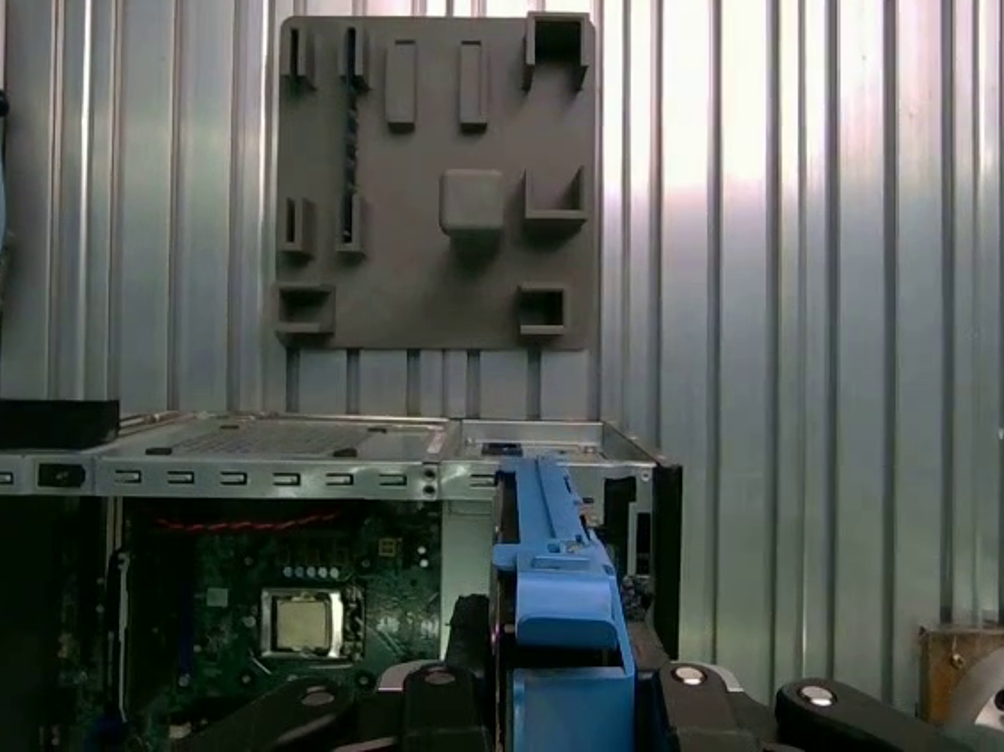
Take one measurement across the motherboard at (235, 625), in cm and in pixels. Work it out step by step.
Real size ≈ 24.0 cm
Edges: (61, 625), (439, 625)
Apparent size = 439 - 61 = 378 px
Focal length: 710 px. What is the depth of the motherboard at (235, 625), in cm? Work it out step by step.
Depth = focal length * real size / apparent size = 710 * 24.0 / 378 = 45.1 cm
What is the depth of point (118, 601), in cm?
37.6
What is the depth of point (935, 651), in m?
0.457
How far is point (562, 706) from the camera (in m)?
0.118
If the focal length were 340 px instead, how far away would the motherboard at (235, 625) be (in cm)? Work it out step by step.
Depth = focal length * real size / apparent size = 340 * 24.0 / 378 = 21.6 cm
